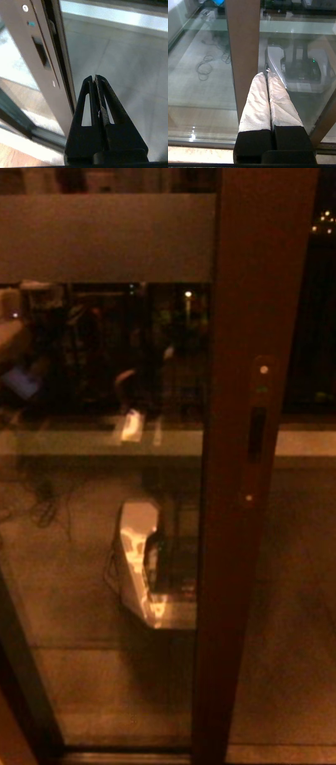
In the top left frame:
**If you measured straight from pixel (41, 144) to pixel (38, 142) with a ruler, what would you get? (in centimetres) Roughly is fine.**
About 3 centimetres.

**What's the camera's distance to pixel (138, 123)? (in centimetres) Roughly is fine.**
About 121 centimetres.

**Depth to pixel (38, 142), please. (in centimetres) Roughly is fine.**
About 121 centimetres.

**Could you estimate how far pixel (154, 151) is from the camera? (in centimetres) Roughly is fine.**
About 111 centimetres.

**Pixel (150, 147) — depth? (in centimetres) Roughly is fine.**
About 112 centimetres.

